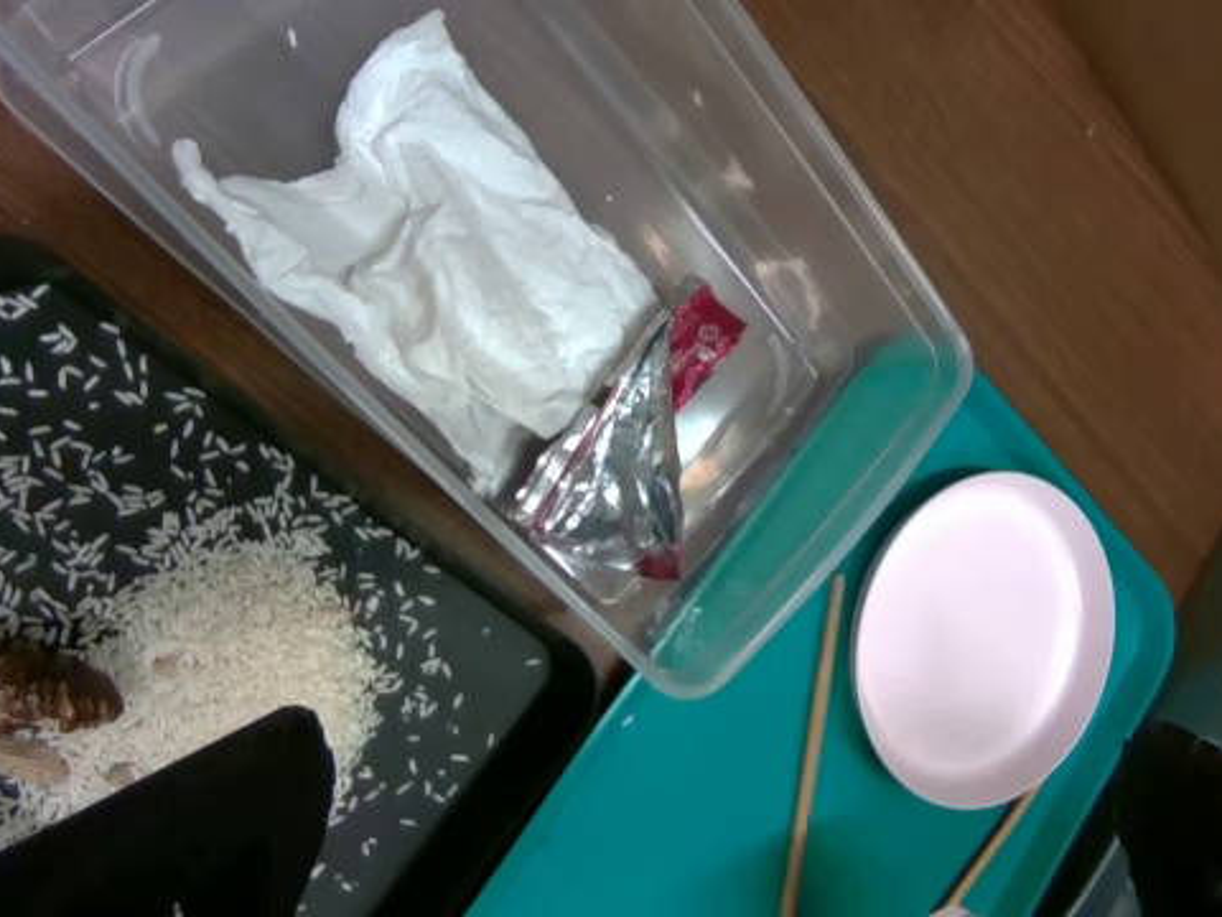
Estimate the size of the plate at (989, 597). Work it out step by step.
True span: about 18.7 cm
Opposite edges: (956, 805), (1011, 476)
Span in the image = sqrt((1011 - 956)^2 + (805 - 476)^2) = 334 px
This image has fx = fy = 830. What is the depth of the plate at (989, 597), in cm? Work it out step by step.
Depth = focal length * true span / span in the image = 830 * 18.7 / 334 = 46.5 cm
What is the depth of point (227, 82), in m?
0.308
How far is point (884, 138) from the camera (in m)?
0.440
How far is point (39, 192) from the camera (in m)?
0.287
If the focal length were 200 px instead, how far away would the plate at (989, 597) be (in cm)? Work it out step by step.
Depth = focal length * true span / span in the image = 200 * 18.7 / 334 = 11.2 cm
